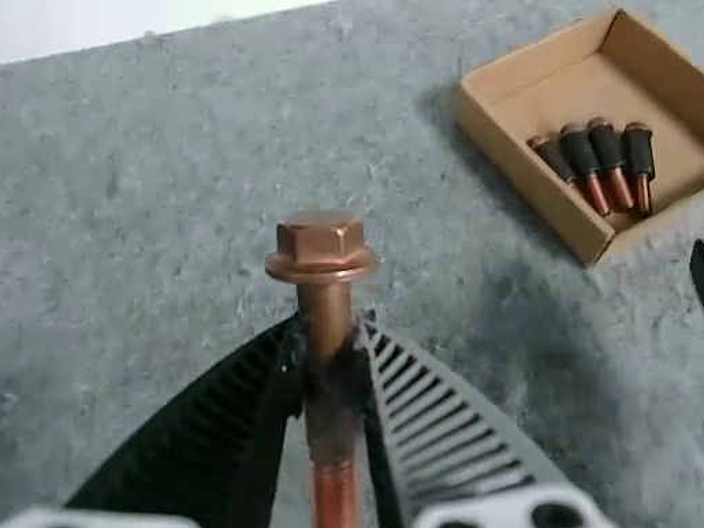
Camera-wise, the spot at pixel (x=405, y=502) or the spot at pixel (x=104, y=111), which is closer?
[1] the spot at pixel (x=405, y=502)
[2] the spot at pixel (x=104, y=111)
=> 1
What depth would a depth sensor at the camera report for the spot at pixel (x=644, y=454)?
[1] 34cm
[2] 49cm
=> 1
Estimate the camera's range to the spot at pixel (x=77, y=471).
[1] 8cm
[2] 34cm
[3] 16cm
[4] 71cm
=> 2
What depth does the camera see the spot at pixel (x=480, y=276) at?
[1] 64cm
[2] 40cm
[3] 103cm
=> 2
